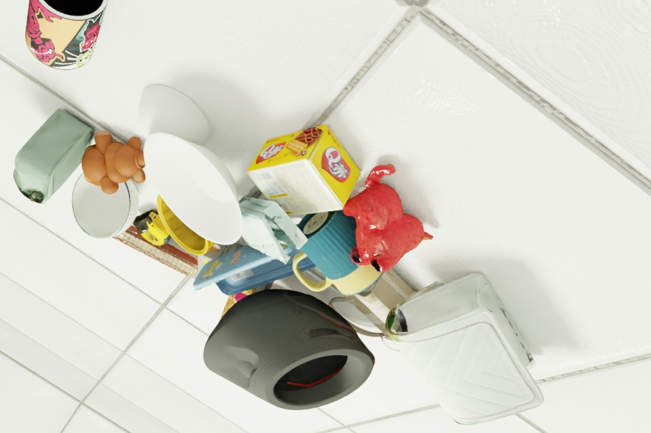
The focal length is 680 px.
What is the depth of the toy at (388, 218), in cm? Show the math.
Opposite edges: (370, 170), (414, 249)
Physical size ≈ 10.8 cm
Apparent size = sqrt((414 - 370)^2 + (249 - 170)^2) = 90 px
Depth = focal length * physical size / apparent size = 680 * 10.8 / 90 = 81.6 cm
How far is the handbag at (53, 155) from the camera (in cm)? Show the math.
Opposite edges: (82, 120), (20, 191)
Physical size ≈ 14.4 cm
Apparent size = sqrt((82 - 20)^2 + (191 - 120)^2) = 94 px
Depth = focal length * physical size / apparent size = 680 * 14.4 / 94 = 104.2 cm
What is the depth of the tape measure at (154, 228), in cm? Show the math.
Opposite edges: (143, 213), (161, 245)
Physical size ≈ 6.4 cm
Apparent size = sqrt((161 - 143)^2 + (245 - 213)^2) = 37 px
Depth = focal length * physical size / apparent size = 680 * 6.4 / 37 = 117.6 cm
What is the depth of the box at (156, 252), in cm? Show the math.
Opposite edges: (123, 232), (198, 270)
Physical size ≈ 15.1 cm
Apparent size = sqrt((198 - 123)^2 + (270 - 232)^2) = 84 px
Depth = focal length * physical size / apparent size = 680 * 15.1 / 84 = 122.2 cm
